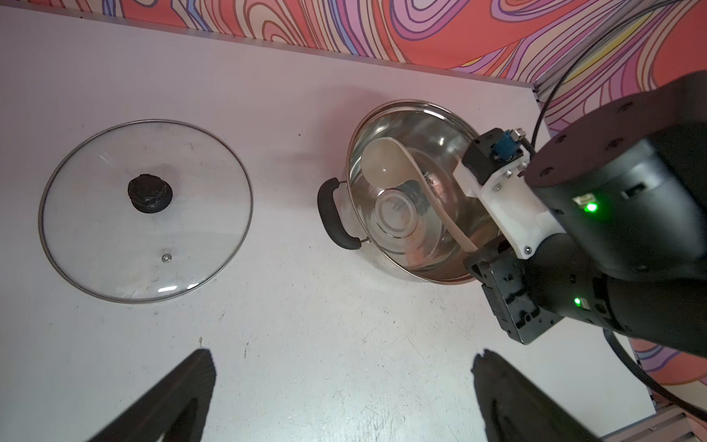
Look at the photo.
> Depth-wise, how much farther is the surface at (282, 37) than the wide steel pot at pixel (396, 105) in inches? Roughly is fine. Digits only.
5
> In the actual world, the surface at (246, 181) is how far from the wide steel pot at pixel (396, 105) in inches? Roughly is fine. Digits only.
10
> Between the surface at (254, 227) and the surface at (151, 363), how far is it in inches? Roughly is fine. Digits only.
8
